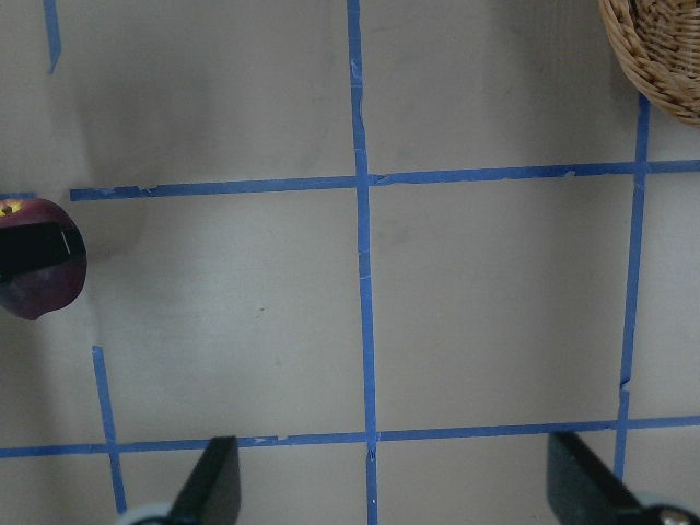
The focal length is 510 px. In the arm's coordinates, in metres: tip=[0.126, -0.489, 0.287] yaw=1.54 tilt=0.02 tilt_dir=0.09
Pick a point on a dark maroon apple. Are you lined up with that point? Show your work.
Dark maroon apple: at (45, 261)
Spot straight below the gripper: (365, 283)
Error right in the image ≈ -0.198 m
Error up in the image ≈ 0.042 m
Image right, in the arm's axes = (cos(yaw), sin(yaw)) = (cos(1.54), sin(1.54)) = (0.031, 1.000)
Image up, in the arm's axes = (-sin(yaw), cos(yaw)) = (-1.000, 0.031)
Move = error right × image right + error up × image up = -0.198 × (0.031, 1.000) + 0.042 × (-1.000, 0.031) = (-0.048, -0.197) m
Goal = tip + move = (0.126, -0.489) + (-0.048, -0.197) = (0.078, -0.686) m
Length of the move = √((-0.048)² + (-0.197)²) = 0.203 m
Lined up (within 0.02 m)? 0.203 ≥ 0.02, so no
